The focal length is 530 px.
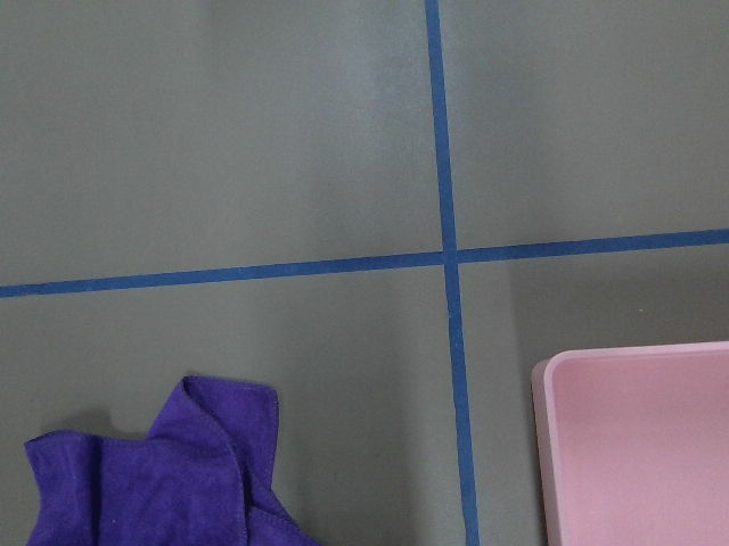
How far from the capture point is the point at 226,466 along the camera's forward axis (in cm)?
37.3

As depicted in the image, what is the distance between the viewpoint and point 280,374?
1.302 feet

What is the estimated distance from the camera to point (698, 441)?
1.124ft

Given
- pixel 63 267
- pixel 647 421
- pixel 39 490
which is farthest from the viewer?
pixel 63 267

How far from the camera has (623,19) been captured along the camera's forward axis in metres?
0.39

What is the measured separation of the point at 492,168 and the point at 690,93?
0.490 feet

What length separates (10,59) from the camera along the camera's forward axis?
46.7 cm

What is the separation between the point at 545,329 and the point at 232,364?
0.763ft

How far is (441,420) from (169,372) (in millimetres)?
212

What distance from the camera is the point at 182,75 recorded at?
439mm

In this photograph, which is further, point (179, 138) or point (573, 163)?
point (179, 138)

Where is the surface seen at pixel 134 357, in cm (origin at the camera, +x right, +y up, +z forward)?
(-18.2, -6.8, 41.6)

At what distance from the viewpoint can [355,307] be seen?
39.4cm

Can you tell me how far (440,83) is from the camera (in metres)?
0.41

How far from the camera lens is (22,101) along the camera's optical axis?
0.46 meters

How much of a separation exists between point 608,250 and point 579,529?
0.622 feet

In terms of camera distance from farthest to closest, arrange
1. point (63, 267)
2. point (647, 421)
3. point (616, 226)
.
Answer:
point (63, 267) → point (616, 226) → point (647, 421)

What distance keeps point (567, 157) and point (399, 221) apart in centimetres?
13.1

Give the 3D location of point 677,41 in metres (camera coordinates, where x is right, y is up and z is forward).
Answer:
(0.228, 0.168, 0.384)

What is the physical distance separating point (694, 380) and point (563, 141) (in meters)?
0.19

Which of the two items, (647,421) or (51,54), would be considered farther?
(51,54)

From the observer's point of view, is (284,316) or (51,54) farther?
(51,54)

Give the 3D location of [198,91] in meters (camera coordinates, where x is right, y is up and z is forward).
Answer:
(-0.138, 0.149, 0.435)
